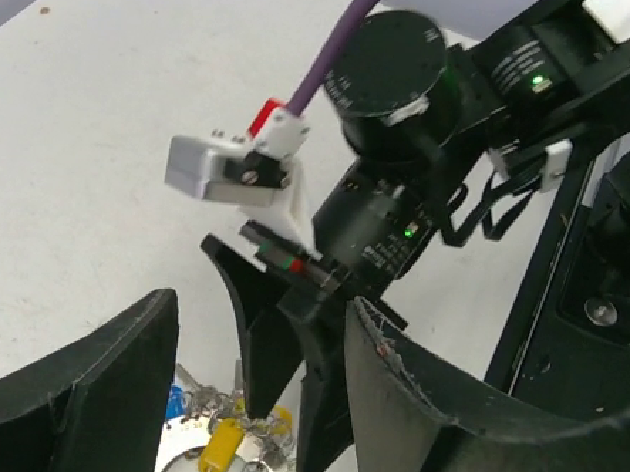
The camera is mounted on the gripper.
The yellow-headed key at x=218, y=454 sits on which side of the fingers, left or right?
Should be left.

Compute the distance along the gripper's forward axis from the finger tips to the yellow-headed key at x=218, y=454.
Roughly 0.063 m.

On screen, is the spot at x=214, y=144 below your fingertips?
No.

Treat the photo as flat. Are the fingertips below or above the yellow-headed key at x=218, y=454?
The fingertips appear above the yellow-headed key at x=218, y=454 in the photo.

